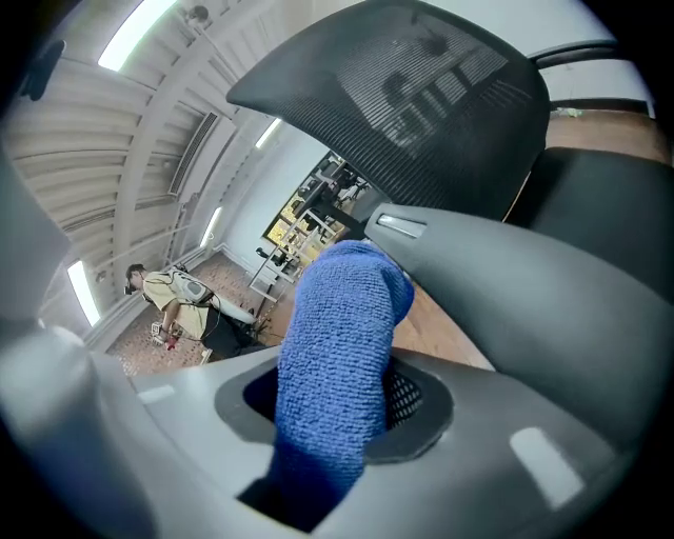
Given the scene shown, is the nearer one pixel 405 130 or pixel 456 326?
pixel 405 130

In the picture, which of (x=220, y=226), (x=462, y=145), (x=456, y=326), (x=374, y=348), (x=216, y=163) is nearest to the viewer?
(x=374, y=348)

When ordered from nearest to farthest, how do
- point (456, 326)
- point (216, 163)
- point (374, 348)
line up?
point (374, 348) < point (456, 326) < point (216, 163)

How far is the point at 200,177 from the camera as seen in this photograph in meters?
2.135

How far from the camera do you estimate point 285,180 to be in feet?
13.806

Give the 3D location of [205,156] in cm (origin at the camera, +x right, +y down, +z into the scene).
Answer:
(-207.6, -178.1, 187.7)

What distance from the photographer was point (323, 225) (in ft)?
9.195

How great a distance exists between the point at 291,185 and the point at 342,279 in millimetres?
5003

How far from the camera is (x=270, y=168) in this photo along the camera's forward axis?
13.002ft

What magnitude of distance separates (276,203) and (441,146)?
198.74 inches

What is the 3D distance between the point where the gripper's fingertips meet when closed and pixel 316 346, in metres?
0.054

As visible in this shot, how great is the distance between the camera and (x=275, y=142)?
11.076 feet

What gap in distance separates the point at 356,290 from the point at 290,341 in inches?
1.43

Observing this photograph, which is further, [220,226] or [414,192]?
[220,226]

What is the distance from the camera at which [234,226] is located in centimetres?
458.0

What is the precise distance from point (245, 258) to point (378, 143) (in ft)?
19.312

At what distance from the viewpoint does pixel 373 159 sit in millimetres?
129

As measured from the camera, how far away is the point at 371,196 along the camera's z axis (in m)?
0.920

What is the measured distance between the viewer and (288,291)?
3316mm

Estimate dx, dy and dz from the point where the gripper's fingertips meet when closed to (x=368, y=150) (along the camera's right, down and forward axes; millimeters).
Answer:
(40, -161, 22)

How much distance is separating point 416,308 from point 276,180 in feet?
15.766

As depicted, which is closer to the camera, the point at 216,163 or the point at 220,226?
the point at 216,163

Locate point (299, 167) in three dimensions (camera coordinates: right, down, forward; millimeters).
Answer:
(-951, -2782, 4094)

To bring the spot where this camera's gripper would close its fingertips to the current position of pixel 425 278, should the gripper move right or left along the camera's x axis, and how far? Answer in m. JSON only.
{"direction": "right", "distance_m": 0.053}

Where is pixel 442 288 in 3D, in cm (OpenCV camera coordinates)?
(4.8, 1.1, 6.1)

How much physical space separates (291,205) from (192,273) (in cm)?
344.2

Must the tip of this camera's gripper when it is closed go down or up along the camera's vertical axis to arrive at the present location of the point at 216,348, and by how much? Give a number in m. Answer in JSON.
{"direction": "down", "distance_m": 0.624}
